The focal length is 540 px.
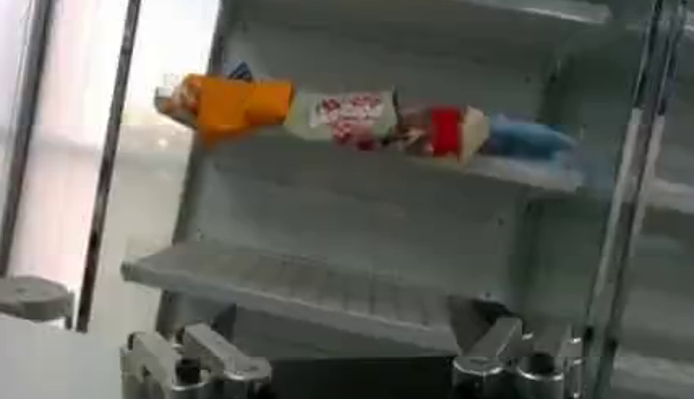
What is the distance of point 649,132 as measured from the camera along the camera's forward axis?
929 millimetres

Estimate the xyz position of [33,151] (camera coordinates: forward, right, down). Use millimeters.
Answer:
(1763, -1052, -160)

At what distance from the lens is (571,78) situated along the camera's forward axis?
1.322 metres

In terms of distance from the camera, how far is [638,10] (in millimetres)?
991

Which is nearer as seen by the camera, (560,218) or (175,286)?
(175,286)

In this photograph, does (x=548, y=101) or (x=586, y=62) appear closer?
(x=586, y=62)

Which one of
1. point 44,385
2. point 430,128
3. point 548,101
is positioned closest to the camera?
point 44,385

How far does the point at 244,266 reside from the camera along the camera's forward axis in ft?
4.216

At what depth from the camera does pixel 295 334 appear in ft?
4.679

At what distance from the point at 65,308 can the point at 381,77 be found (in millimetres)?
1135

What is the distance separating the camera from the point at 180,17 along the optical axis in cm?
167.2

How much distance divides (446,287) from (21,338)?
1082 mm

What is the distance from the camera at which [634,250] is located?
945 mm

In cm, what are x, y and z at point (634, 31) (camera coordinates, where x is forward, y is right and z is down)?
(98.9, 52.7, -30.7)

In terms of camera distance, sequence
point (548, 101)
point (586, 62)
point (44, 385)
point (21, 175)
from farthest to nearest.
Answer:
point (21, 175) → point (548, 101) → point (586, 62) → point (44, 385)

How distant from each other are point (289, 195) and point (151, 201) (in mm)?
392

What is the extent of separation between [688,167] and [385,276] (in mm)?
811

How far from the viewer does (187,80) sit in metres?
1.084

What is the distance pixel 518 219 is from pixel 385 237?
1.145ft

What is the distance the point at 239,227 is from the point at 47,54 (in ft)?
3.049

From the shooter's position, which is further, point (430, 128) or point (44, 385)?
point (430, 128)

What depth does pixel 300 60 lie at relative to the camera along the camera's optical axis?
147.4cm

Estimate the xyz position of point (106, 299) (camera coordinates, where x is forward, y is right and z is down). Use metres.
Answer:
(1.130, -0.514, 0.212)
